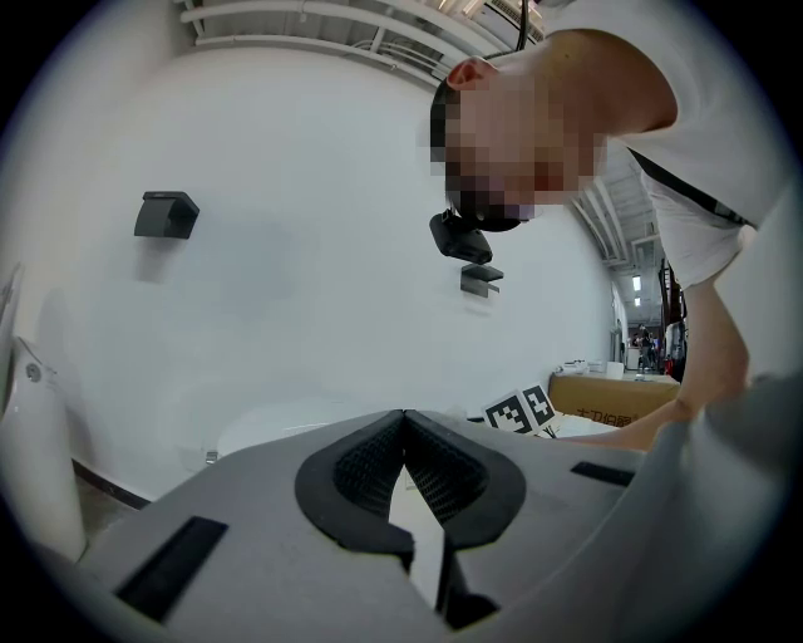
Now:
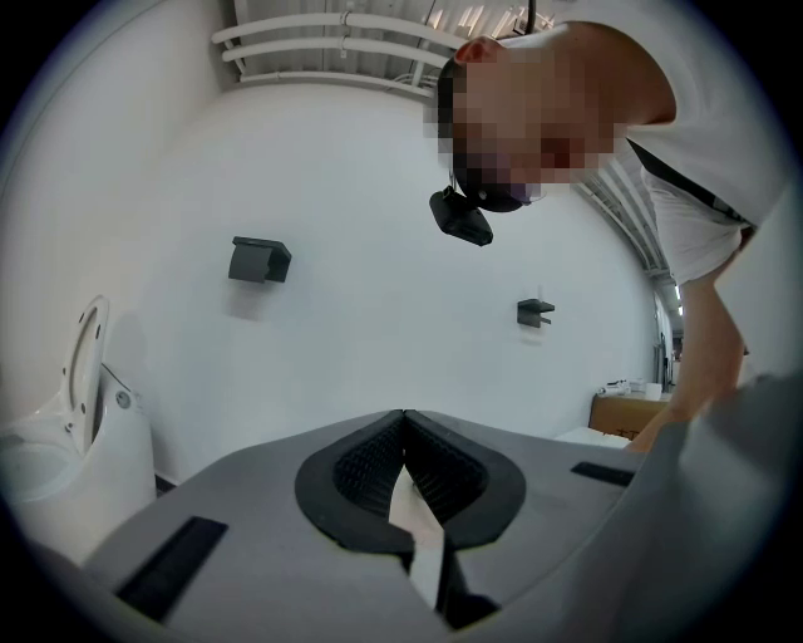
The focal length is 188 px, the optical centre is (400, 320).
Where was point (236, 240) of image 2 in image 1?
[146, 195]
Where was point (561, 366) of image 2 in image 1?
[512, 340]
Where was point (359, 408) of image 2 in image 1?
[263, 383]
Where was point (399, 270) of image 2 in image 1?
[316, 221]
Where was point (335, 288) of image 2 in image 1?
[240, 241]
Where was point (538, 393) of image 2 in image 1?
[487, 369]
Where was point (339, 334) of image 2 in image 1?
[239, 294]
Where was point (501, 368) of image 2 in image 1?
[440, 339]
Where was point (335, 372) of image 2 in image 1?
[234, 339]
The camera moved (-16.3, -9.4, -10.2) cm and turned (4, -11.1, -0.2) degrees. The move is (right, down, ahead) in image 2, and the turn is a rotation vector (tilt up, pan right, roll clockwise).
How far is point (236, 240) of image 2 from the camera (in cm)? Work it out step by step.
Same point in image 1: (146, 195)
Lens distortion: too large to triangulate
Estimated depth ≈ 49.4 cm
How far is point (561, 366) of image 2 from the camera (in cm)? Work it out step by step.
Same point in image 1: (512, 340)
Lens distortion: too large to triangulate
Estimated depth ≈ 89.3 cm
